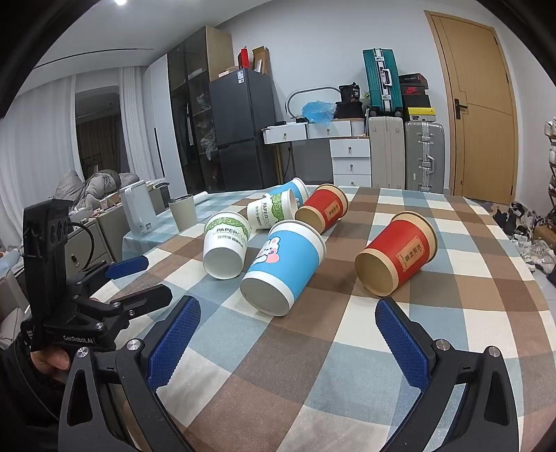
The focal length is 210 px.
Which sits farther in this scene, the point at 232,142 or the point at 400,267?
the point at 232,142

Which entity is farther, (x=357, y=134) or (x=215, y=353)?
(x=357, y=134)

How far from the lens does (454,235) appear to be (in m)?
0.288

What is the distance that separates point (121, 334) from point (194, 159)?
9.195ft

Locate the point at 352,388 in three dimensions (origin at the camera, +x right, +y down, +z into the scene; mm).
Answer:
(49, 110, 124)

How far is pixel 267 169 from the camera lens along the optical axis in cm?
215.5

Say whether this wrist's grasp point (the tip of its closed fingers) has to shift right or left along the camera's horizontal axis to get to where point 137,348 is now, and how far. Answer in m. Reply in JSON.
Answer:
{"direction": "left", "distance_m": 0.060}

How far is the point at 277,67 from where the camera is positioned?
188.8 centimetres

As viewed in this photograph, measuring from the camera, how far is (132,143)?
2.319 metres

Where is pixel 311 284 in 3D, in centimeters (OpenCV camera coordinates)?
(2.9, 5.2, 24.4)

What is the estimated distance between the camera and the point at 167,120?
90.29 inches

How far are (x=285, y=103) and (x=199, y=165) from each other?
1346mm

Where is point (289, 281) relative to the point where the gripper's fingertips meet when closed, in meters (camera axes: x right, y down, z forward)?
(0.001, 0.000, 0.059)

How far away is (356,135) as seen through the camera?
5.236 feet

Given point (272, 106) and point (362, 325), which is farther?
point (272, 106)

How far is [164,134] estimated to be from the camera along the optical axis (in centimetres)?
241.6

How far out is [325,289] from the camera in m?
0.233

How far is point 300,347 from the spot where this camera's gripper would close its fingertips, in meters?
0.070

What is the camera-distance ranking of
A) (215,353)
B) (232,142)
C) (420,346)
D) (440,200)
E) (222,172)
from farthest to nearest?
(222,172)
(232,142)
(440,200)
(215,353)
(420,346)

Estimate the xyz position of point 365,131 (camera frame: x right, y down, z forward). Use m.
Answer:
(0.672, -0.931, 1.579)

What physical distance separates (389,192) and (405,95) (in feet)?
5.080

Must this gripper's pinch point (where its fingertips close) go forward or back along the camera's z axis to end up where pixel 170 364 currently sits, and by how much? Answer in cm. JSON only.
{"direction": "back", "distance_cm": 5.9}

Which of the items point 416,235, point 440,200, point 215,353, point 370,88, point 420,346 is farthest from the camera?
point 370,88

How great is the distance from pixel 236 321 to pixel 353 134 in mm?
1815

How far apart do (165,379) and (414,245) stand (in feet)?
0.741

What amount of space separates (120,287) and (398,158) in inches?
73.75

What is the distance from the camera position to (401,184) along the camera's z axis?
1.590m
